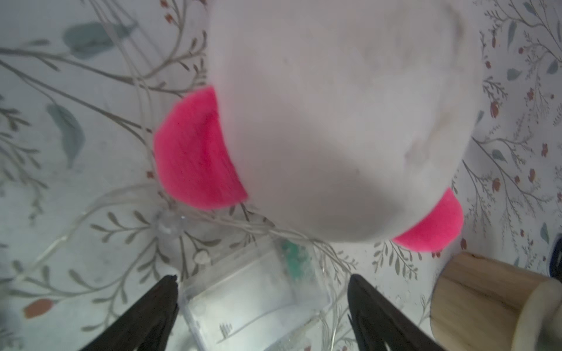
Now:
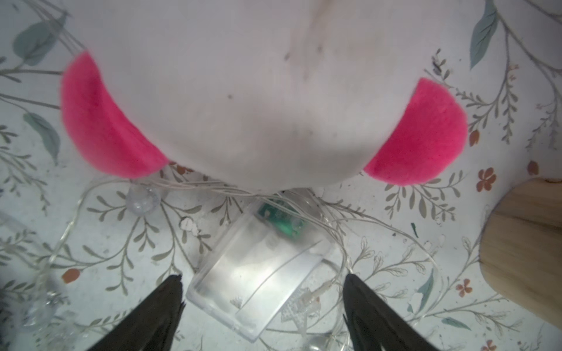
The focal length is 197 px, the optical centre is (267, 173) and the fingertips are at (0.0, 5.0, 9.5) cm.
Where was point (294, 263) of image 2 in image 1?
[293, 307]
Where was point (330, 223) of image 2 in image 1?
[329, 271]
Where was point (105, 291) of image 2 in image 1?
[80, 332]
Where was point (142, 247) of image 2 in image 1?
[145, 278]
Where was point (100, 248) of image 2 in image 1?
[91, 275]
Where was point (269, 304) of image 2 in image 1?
[258, 340]
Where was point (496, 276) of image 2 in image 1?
[442, 330]
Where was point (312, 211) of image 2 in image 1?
[318, 257]
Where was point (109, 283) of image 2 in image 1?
[89, 321]
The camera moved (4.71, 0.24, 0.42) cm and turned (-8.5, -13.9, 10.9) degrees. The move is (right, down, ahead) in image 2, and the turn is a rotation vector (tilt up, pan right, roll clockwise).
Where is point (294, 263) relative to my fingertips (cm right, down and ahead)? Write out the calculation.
Same point in image 1: (293, 307)
Lens distortion: small
Without the rotation = (293, 307) rotated by (8.5, 13.9, -10.9) degrees = (362, 265)
Shift in x = 362 - 294 = 68 px
Pixels from centre = 362 - 267 = 95 px
Depth = (focal length * move right - pixels from centre * move ahead) / shift = (197 * 4.71 - 95 * 0.42) / 68 = (927.87 - 39.9) / 68 = 887.97 / 68 = 13.1 cm
Right of the camera ~ 1.8 cm
Down from the camera ~ 5.6 cm
From the fingertips = (right, down, depth) - fingertips = (1.8, 5.6, 13.1) - (0.0, 5.0, 9.5) = (1.8, 0.6, 3.6) cm
Between the fingers? no
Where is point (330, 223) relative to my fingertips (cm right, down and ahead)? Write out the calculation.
Same point in image 1: (329, 271)
Lens distortion: small
Without the rotation = (329, 271) rotated by (8.5, 13.9, -10.9) degrees = (398, 228)
Shift in x = 398 - 330 = 68 px
Pixels from centre = 398 - 267 = 131 px
Depth = (focal length * move right - pixels from centre * move ahead) / shift = (197 * 4.71 - 131 * 0.42) / 68 = (927.87 - 55.02) / 68 = 872.85 / 68 = 12.8 cm
Right of the camera ~ 4.1 cm
Down from the camera ~ 3.0 cm
From the fingertips = (right, down, depth) - fingertips = (4.1, 3.0, 12.8) - (0.0, 5.0, 9.5) = (4.1, -2.0, 3.3) cm
Between the fingers? no
